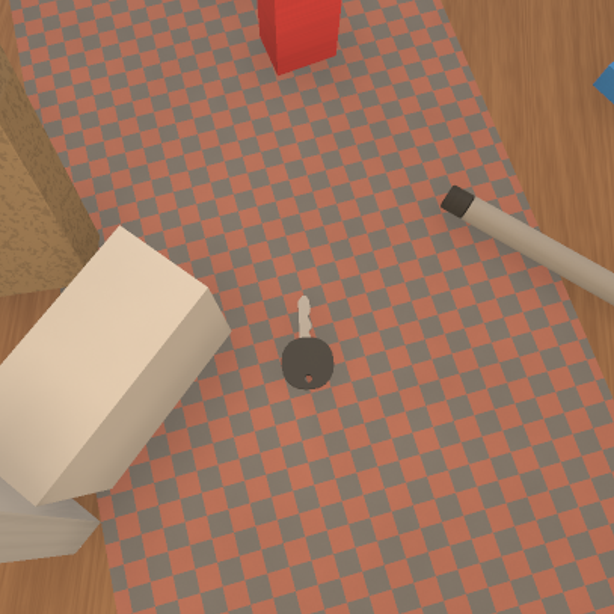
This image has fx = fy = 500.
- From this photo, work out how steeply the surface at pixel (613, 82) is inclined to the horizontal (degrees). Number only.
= 89
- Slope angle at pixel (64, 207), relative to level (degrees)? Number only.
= 90
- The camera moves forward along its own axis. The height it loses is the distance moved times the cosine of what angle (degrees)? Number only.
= 16
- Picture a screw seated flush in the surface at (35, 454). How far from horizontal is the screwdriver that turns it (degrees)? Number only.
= 90
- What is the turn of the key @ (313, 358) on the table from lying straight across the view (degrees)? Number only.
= 87
